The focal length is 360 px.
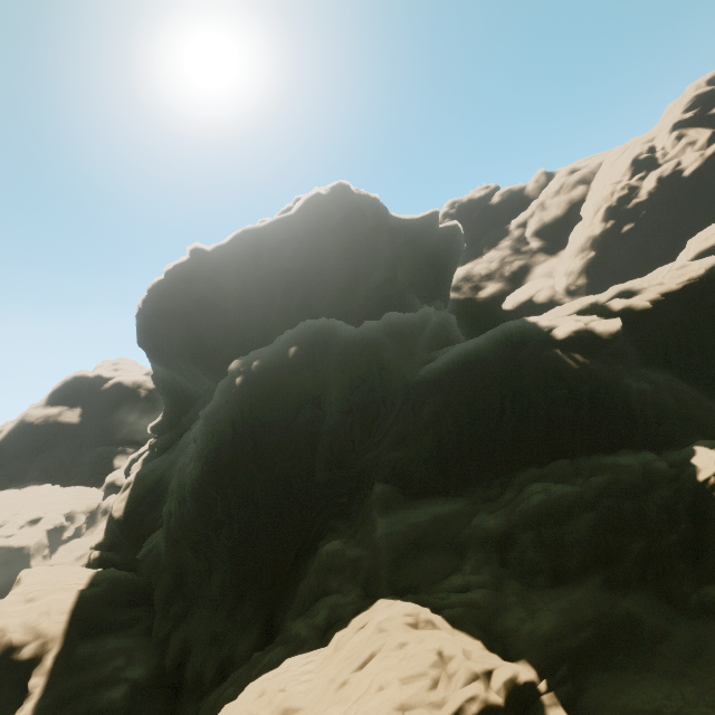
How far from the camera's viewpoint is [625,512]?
15688mm

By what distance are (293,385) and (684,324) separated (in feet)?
91.3

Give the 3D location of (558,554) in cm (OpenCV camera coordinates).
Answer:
(847, 833, 1510)

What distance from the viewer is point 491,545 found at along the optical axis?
16.8 metres

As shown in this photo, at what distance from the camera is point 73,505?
2736 inches

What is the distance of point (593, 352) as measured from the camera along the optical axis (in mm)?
23328

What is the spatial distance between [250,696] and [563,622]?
1057 centimetres

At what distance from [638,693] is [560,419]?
14.3 metres

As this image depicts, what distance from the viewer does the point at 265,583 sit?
24.0 meters

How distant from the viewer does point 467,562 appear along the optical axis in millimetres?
16188

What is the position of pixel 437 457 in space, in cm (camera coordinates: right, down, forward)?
(539, 675, 2412)

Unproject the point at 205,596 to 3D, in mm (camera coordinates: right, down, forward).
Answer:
(-10624, 16617, 24906)

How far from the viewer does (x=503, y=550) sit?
16375 millimetres

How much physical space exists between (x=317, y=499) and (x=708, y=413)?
25.1 m

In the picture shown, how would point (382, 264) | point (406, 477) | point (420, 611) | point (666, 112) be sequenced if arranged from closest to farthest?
1. point (420, 611)
2. point (406, 477)
3. point (382, 264)
4. point (666, 112)

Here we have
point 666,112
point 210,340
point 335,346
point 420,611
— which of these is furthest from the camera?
point 666,112

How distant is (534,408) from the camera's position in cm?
2373

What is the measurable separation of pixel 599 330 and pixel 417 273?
109ft

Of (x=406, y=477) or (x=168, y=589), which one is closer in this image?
(x=406, y=477)

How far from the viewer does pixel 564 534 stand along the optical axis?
51.7 ft

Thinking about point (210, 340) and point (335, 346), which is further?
point (210, 340)

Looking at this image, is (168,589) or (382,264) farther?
(382,264)

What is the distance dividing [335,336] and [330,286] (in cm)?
1762
